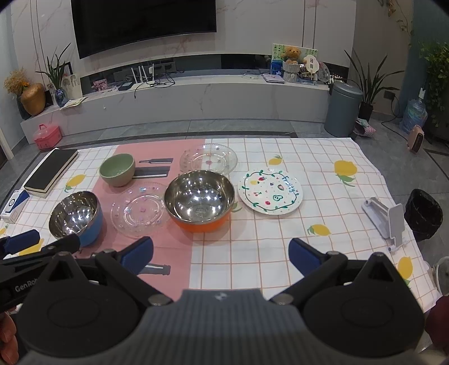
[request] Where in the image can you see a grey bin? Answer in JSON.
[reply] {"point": [344, 108]}
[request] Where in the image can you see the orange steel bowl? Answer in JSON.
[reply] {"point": [200, 201]}
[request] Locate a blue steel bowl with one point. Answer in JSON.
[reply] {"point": [76, 218]}
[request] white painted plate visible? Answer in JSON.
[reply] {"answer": true}
